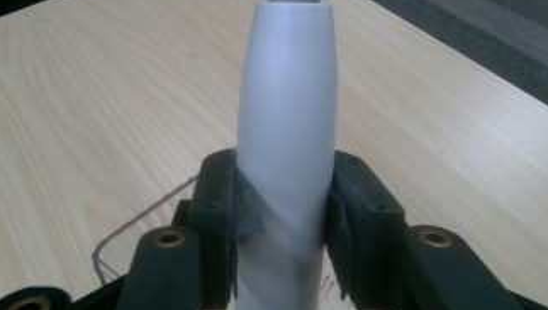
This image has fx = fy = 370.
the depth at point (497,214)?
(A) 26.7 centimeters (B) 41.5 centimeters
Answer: A
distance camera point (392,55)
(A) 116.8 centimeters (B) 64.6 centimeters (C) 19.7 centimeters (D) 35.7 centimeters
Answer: D
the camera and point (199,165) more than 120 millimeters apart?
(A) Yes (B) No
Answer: A
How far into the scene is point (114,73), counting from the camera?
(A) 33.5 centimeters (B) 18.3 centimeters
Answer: A
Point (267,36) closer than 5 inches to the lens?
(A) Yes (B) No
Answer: A
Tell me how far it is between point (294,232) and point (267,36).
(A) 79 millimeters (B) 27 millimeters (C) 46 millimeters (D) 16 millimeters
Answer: C
